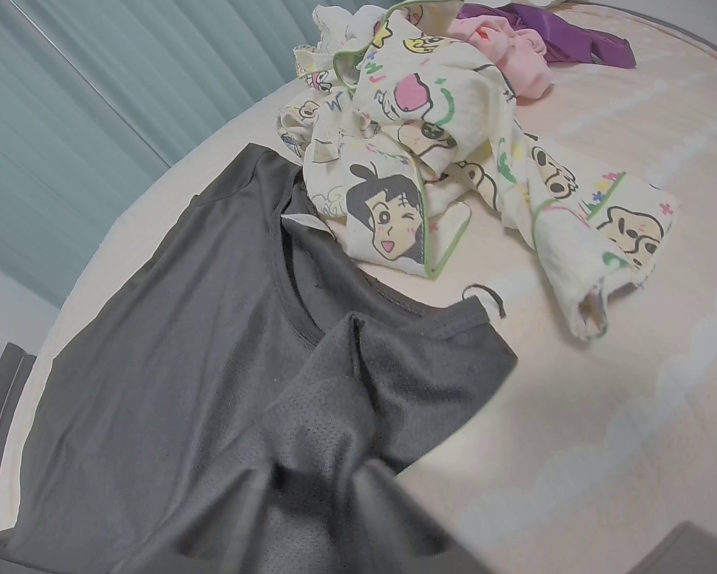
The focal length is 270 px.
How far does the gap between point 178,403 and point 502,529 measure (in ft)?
0.576

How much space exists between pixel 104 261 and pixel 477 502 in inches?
34.02

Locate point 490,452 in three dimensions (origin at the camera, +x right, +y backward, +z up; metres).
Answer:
(0.049, -0.082, -0.056)

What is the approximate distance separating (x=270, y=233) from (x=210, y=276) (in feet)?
0.238

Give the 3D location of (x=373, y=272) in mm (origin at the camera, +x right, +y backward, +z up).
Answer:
(9, -155, 8)

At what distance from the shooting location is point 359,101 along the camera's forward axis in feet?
0.549

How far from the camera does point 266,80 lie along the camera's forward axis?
1.171 m

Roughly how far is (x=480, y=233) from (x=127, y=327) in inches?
12.83

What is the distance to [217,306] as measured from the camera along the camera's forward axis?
0.179m

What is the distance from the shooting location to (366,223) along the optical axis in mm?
135

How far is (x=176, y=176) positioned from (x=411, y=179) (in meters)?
0.825

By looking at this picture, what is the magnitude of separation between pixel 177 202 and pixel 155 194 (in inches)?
14.38

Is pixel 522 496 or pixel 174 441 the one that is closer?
pixel 522 496

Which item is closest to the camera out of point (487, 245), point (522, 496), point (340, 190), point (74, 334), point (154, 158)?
point (522, 496)

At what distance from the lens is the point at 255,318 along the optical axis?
14.9cm

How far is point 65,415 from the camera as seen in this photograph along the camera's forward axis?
17.0 centimetres

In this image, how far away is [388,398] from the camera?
118 mm

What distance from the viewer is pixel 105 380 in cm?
18.0

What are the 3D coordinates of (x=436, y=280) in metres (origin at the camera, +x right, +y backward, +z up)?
(0.040, -0.139, 0.004)

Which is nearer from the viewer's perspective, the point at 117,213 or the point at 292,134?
the point at 292,134

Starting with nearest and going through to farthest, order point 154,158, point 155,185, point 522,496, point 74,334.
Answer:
point 522,496
point 74,334
point 155,185
point 154,158

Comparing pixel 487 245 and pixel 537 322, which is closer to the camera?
pixel 537 322

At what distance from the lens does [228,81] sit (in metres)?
1.099
